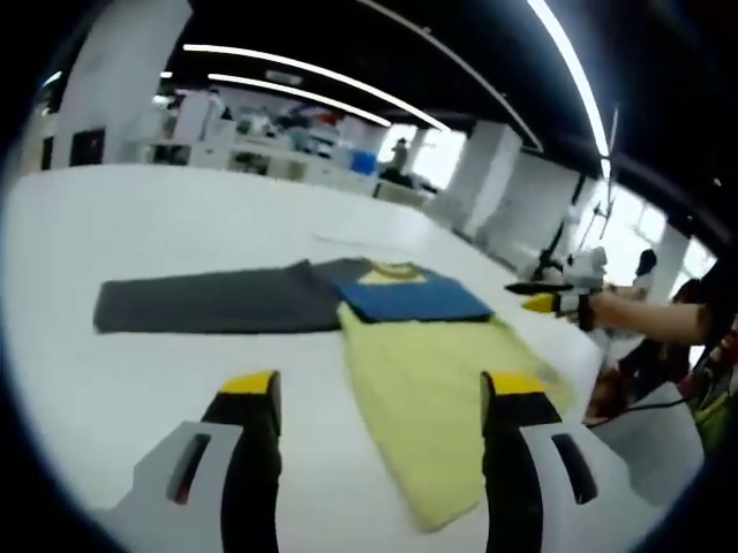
Estimate how far from the lens the garment located at (404, 346) is. (in cm) Answer: around 29.4 cm
Quick one: depth of the table located at (173, 230) in cm? Answer: around 31.7 cm
am i right that pixel (201, 202) is further from camera than pixel (441, 202)
Return a boolean. Answer: false
camera to pixel (494, 95) distance pls
(in cm) Answer: around 261.0 cm
